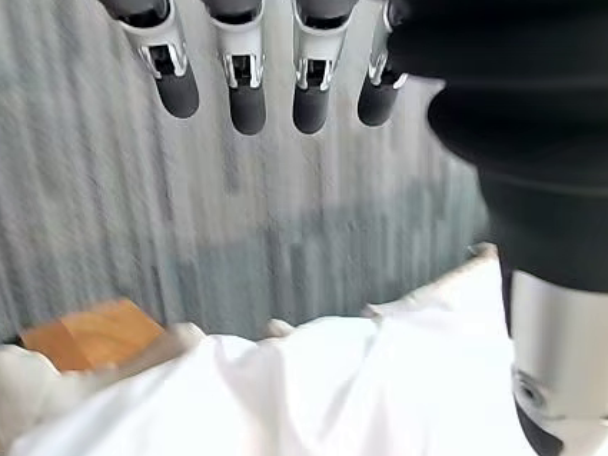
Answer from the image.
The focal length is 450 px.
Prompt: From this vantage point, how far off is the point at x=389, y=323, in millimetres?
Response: 402 millimetres

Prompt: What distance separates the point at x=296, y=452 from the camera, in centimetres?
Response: 30.2 centimetres

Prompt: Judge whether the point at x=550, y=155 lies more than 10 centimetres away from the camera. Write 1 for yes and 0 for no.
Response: 0

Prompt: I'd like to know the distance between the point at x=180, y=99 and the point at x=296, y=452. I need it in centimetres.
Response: 24.1 centimetres

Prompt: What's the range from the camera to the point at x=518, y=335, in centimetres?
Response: 8.7 centimetres

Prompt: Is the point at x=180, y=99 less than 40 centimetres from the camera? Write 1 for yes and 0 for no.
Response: 1

